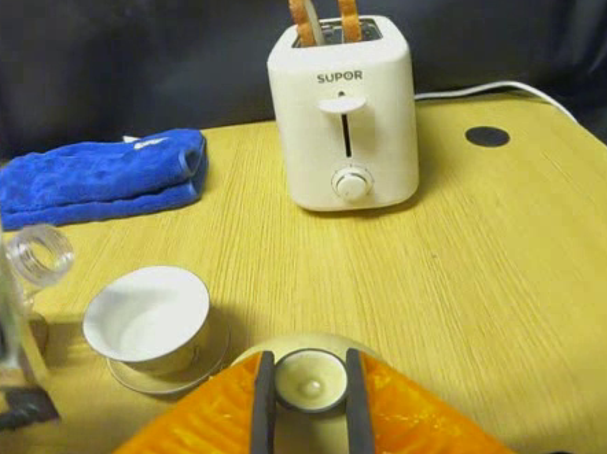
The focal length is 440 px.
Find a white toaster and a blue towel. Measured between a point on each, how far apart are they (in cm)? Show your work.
White toaster: at (342, 82), depth ≈ 34.3 cm
Blue towel: at (85, 183), depth ≈ 49.3 cm
Difference across the image ≈ 31.7 cm
Depth difference = 49.3 - 34.3 = 15.0 cm
Distance = √(difference across the image² + depth difference²) = √(31.7² + 15.0²) = 35.1 cm
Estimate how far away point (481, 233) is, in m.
0.355
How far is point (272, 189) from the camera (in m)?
0.484
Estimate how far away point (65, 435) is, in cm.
21.1
